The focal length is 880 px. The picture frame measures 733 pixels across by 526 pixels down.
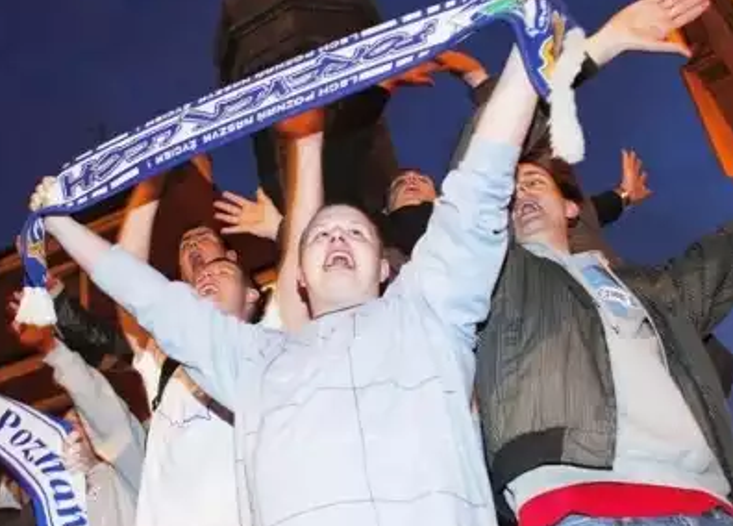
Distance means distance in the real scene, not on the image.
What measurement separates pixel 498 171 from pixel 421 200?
1.32 m

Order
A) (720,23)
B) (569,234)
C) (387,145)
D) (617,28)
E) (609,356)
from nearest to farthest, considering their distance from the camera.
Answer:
(609,356) < (617,28) < (569,234) < (387,145) < (720,23)

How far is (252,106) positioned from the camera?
3241 mm

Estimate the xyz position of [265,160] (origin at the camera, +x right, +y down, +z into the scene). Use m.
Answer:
(-0.62, -0.63, 5.35)

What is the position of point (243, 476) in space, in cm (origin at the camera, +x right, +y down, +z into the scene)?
(-30, 52, 214)

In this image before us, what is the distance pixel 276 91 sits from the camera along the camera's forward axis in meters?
3.22

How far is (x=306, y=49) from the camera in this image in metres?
5.26

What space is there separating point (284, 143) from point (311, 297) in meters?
1.90

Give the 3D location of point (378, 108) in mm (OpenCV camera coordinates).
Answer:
(70, -936, 5318)

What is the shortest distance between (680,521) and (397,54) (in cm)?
175

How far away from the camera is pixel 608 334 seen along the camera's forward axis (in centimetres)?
240

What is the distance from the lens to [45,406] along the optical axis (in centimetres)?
1386

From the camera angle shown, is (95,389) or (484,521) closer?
(484,521)

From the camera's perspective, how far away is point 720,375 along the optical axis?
2.90 meters

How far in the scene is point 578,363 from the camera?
2242 millimetres

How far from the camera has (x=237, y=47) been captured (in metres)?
5.68

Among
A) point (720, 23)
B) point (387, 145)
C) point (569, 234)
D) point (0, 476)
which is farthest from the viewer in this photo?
point (720, 23)

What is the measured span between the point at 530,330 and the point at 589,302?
7.6 inches

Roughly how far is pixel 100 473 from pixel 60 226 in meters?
1.08

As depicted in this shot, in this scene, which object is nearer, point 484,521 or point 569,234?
point 484,521

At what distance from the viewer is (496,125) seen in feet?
7.52

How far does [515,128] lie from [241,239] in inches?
560

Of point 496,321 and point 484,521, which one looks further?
point 496,321
